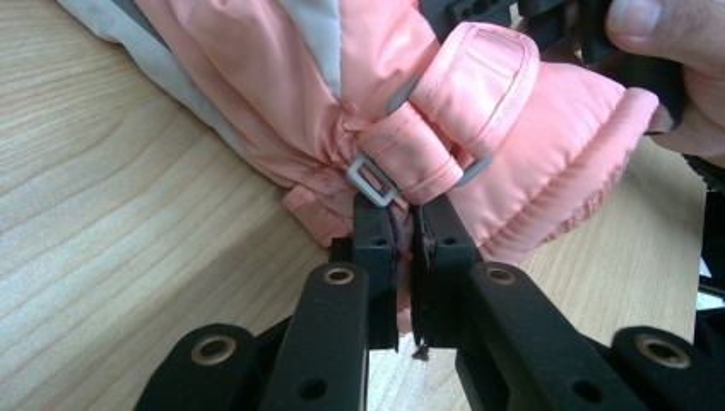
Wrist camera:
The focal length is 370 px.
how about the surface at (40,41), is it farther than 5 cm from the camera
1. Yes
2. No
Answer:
1.
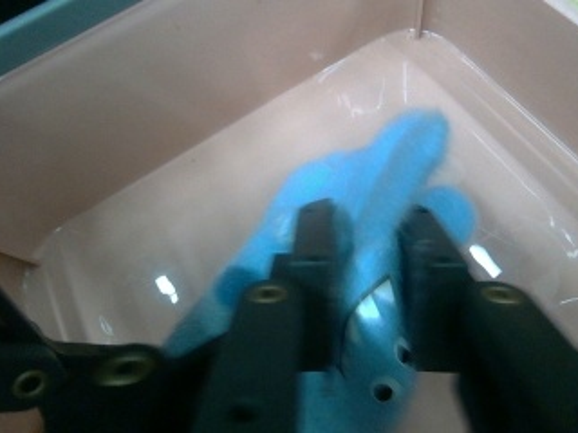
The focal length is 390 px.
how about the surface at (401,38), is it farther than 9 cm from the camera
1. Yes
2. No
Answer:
1.
